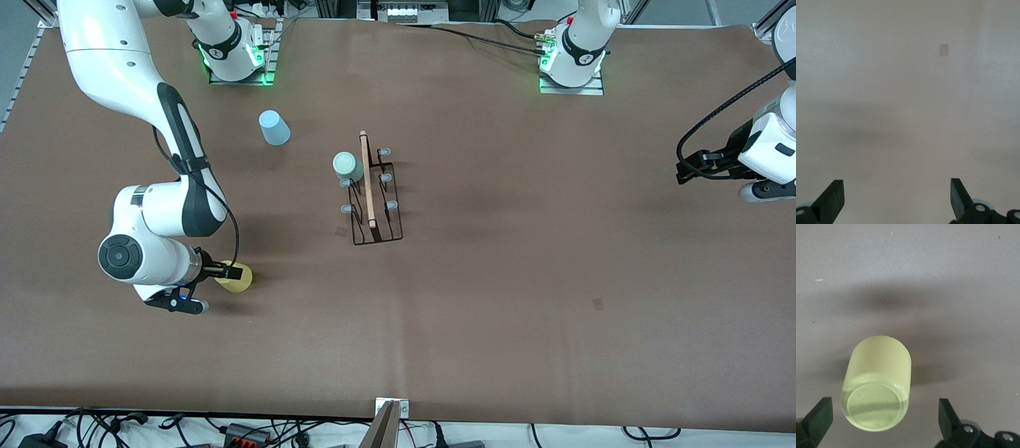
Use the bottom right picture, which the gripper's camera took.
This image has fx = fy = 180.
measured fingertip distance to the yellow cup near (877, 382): 1.4 in
